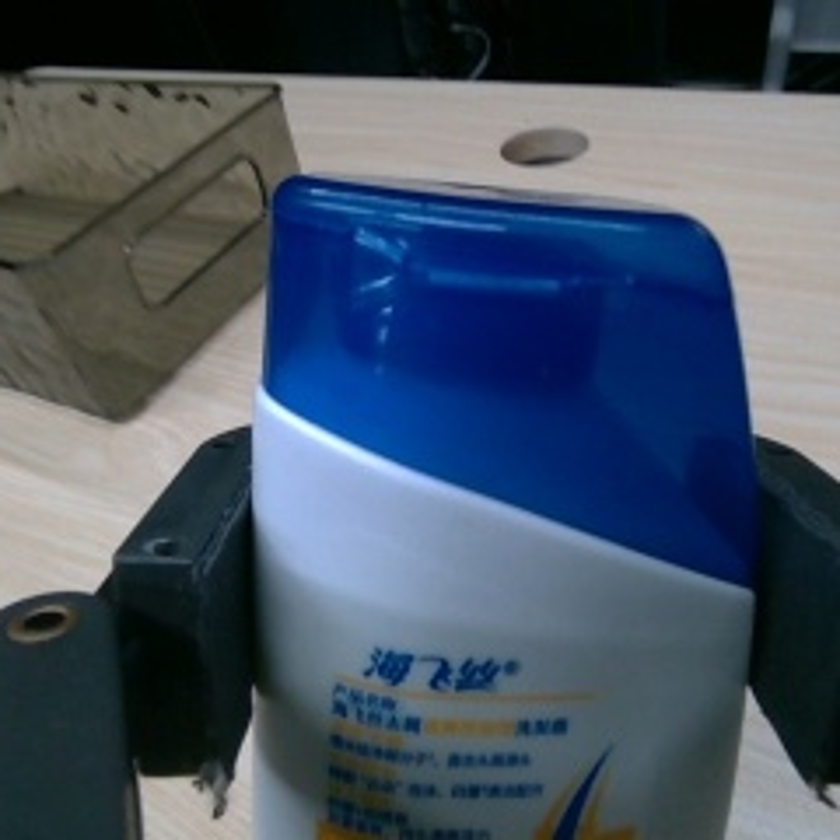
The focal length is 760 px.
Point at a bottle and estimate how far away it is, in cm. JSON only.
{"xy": [505, 477], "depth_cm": 6.9}
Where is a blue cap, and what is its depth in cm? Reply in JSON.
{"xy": [505, 341], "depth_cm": 6.7}
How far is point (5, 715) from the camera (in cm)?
5.4
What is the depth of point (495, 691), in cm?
7.0
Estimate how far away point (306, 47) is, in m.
1.410
